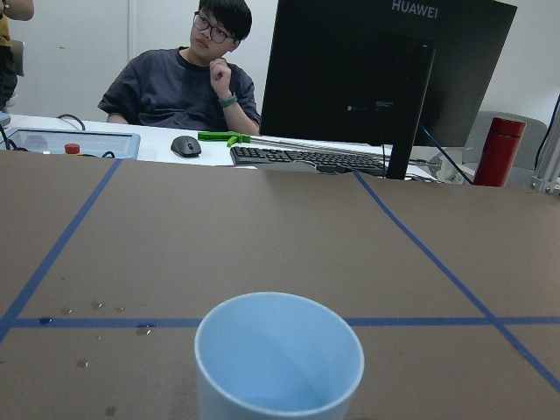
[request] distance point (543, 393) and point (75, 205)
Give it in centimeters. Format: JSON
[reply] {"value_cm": 49.9}
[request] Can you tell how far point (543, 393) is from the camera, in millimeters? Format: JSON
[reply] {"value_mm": 295}
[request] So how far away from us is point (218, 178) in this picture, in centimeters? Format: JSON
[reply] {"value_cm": 63.3}
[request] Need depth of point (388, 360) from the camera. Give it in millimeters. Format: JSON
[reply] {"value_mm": 307}
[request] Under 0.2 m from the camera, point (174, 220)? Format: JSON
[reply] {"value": false}
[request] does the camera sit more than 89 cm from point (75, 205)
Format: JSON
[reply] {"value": false}
